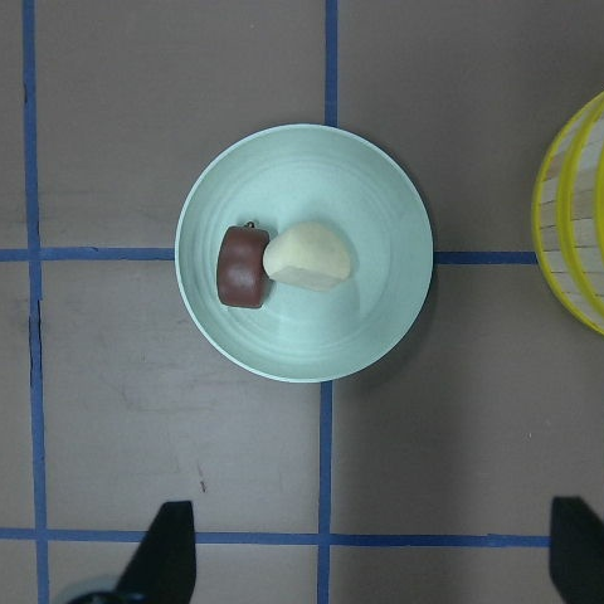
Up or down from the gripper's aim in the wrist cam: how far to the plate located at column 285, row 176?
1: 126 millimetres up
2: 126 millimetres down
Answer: 1
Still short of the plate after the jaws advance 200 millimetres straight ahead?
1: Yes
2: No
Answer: 1
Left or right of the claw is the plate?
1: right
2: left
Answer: 2
